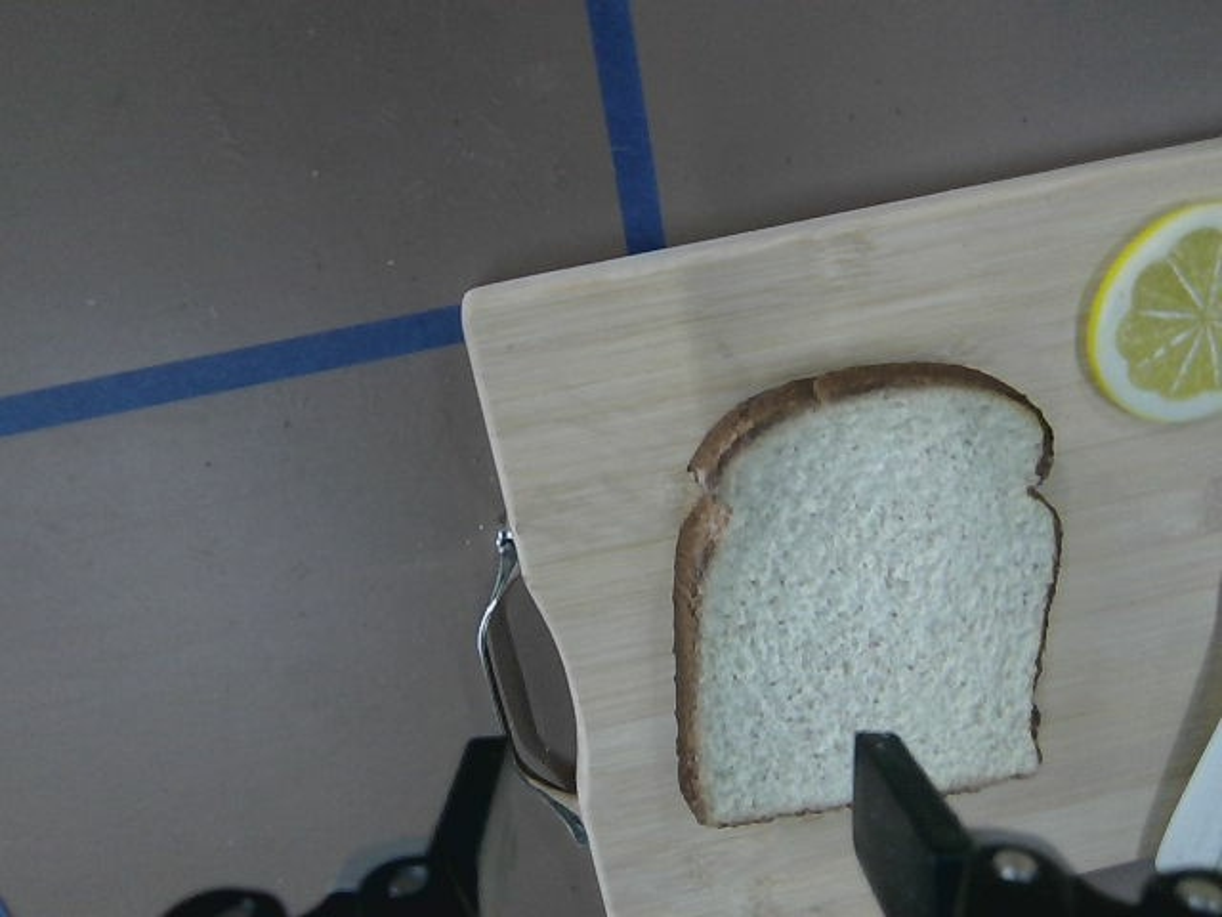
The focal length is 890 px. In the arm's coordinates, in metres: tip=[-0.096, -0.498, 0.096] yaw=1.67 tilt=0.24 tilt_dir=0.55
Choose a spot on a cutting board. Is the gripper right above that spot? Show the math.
Cutting board: at (608, 363)
Where the gripper would land: (623, 566)
Gap right in the picture ≈ -0.003 m
Gap up in the picture ≈ 0.058 m
Picture right, in the arm's axes = (cos(yaw), sin(yaw)) = (cos(1.67), sin(1.67)) = (-0.099, 0.995)
Picture up, in the arm's axes = (-sin(yaw), cos(yaw)) = (-0.995, -0.099)
Move = gap right * picture right + gap up * picture up = -0.003 * (-0.099, 0.995) + 0.058 * (-0.995, -0.099) = (-0.057, -0.009) m
Target = tip + move = (-0.096, -0.498) + (-0.057, -0.009) = (-0.153, -0.507) m
Distance to move = sqrt((-0.057)^2 + (-0.009)^2) = 0.058 m
Lined up (within 0.02 m)? 0.058 >= 0.02, so no
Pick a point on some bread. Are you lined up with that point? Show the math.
Bread: at (867, 554)
Where the gripper would land: (623, 566)
Gap right in the picture ≈ 0.064 m
Gap up in the picture ≈ 0.005 m
Picture right, in the arm's axes = (cos(yaw), sin(yaw)) = (cos(1.67), sin(1.67)) = (-0.099, 0.995)
Picture up, in the arm's axes = (-sin(yaw), cos(yaw)) = (-0.995, -0.099)
Move = gap right * picture right + gap up * picture up = 0.064 * (-0.099, 0.995) + 0.005 * (-0.995, -0.099) = (-0.011, 0.063) m
Target = tip + move = (-0.096, -0.498) + (-0.011, 0.063) = (-0.107, -0.435) m
Distance to move = sqrt((-0.011)^2 + 0.063^2) = 0.064 m
Lined up (within 0.02 m)? 0.064 >= 0.02, so no
